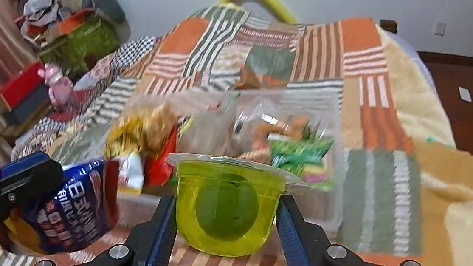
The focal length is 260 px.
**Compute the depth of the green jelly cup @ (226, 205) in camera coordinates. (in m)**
The camera is 0.100 m from the green jelly cup @ (226, 205).

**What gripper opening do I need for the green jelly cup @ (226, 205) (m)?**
I'd say 0.042 m.

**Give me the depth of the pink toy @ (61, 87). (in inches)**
39.5 in or so.

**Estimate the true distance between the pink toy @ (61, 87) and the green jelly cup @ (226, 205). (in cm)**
roughly 119.4 cm

